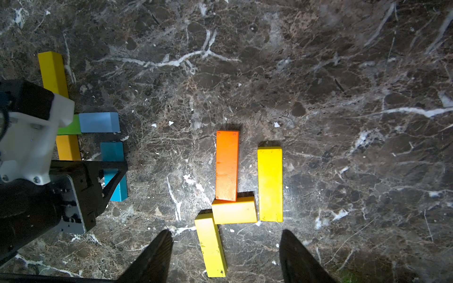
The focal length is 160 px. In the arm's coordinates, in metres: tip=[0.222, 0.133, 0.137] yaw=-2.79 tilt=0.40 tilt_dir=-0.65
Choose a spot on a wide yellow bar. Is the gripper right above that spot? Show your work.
Wide yellow bar: at (270, 183)
Where the gripper would land: (246, 171)
Offset right in the image ≈ 0.033 m
Offset up in the image ≈ -0.008 m
Image right, in the arm's axes = (cos(yaw), sin(yaw)) = (cos(-2.79), sin(-2.79)) = (-0.939, -0.344)
Image up, in the arm's axes = (-sin(yaw), cos(yaw)) = (0.344, -0.939)
Move = offset right × image right + offset up × image up = 0.033 × (-0.939, -0.344) + (-0.008) × (0.344, -0.939) = (-0.034, -0.004) m
Goal = tip + move = (0.222, 0.133) + (-0.034, -0.004) = (0.188, 0.129) m
Distance to move = √((-0.034)² + (-0.004)²) = 0.034 m
Lined up (within 0.02 m)? 0.034 ≥ 0.02, so no
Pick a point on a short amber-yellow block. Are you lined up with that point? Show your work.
Short amber-yellow block: at (234, 210)
Where the gripper would land: (246, 171)
Offset right in the image ≈ -0.013 m
Offset up in the image ≈ -0.048 m
Image right, in the arm's axes = (cos(yaw), sin(yaw)) = (cos(-2.79), sin(-2.79)) = (-0.939, -0.344)
Image up, in the arm's axes = (-sin(yaw), cos(yaw)) = (0.344, -0.939)
Move = offset right × image right + offset up × image up = -0.013 × (-0.939, -0.344) + (-0.048) × (0.344, -0.939) = (-0.004, 0.050) m
Goal = tip + move = (0.222, 0.133) + (-0.004, 0.050) = (0.218, 0.183) m
Distance to move = √((-0.004)² + 0.050²) = 0.050 m
Lined up (within 0.02 m)? 0.050 ≥ 0.02, so no
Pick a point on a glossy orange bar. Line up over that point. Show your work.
Glossy orange bar: at (227, 165)
Where the gripper would land: (246, 171)
Offset right in the image ≈ -0.023 m
Offset up in the image ≈ 0.010 m
Image right, in the arm's axes = (cos(yaw), sin(yaw)) = (cos(-2.79), sin(-2.79)) = (-0.939, -0.344)
Image up, in the arm's axes = (-sin(yaw), cos(yaw)) = (0.344, -0.939)
Move = offset right × image right + offset up × image up = -0.023 × (-0.939, -0.344) + 0.010 × (0.344, -0.939) = (0.025, -0.001) m
Goal = tip + move = (0.222, 0.133) + (0.025, -0.001) = (0.247, 0.132) m
Distance to move = √(0.025² + (-0.001)²) = 0.025 m
Lined up already (within 0.02 m)? 0.025 ≥ 0.02, so no
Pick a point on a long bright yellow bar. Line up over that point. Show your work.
Long bright yellow bar: at (210, 244)
Where the gripper would land: (246, 171)
Offset right in the image ≈ -0.047 m
Offset up in the image ≈ -0.103 m
Image right, in the arm's axes = (cos(yaw), sin(yaw)) = (cos(-2.79), sin(-2.79)) = (-0.939, -0.344)
Image up, in the arm's axes = (-sin(yaw), cos(yaw)) = (0.344, -0.939)
Move = offset right × image right + offset up × image up = -0.047 × (-0.939, -0.344) + (-0.103) × (0.344, -0.939) = (0.009, 0.113) m
Goal = tip + move = (0.222, 0.133) + (0.009, 0.113) = (0.231, 0.246) m
Distance to move = √(0.009² + 0.113²) = 0.113 m
Lined up already (within 0.02 m)? 0.113 ≥ 0.02, so no
